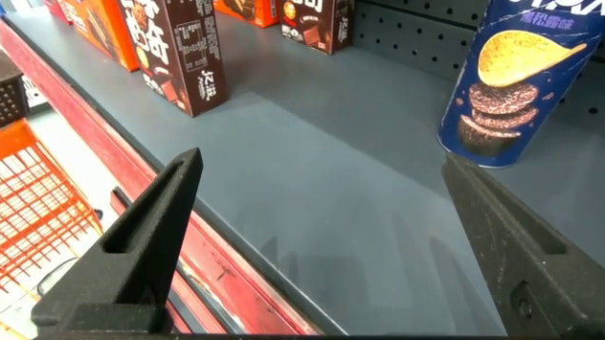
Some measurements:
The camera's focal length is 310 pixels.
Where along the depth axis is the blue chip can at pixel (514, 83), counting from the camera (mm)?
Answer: 170
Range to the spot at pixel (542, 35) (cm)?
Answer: 15.2
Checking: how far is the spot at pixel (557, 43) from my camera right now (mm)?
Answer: 150
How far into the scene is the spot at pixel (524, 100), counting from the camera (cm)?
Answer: 17.4
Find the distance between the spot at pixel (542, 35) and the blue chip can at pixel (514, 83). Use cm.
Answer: 2.6
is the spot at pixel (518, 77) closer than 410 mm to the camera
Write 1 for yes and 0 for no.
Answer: 1
